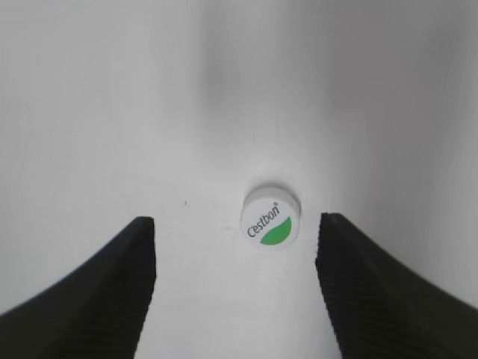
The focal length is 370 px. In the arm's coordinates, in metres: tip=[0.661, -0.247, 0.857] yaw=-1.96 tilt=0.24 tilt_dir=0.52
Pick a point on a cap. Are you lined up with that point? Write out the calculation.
Cap: at (270, 217)
Going straight down, the gripper lands at: (262, 174)
Gap right in the image ≈ 0.006 m
Gap up in the image ≈ -0.018 m
Image right, in the arm's axes = (cos(yaw), sin(yaw)) = (cos(-1.96), sin(-1.96)) = (-0.379, -0.925)
Image up, in the arm's axes = (-sin(yaw), cos(yaw)) = (0.925, -0.379)
Move = gap right · image right + gap up · image up = 0.006 · (-0.379, -0.925) + (-0.018) · (0.925, -0.379) = (-0.019, 0.001) m
New position = tip + move = (0.661, -0.247) + (-0.019, 0.001) = (0.642, -0.246) m
Distance to move = √((-0.019)² + 0.001²) = 0.019 m
Lined up (within 0.02 m)? 0.019 < 0.02, so yes
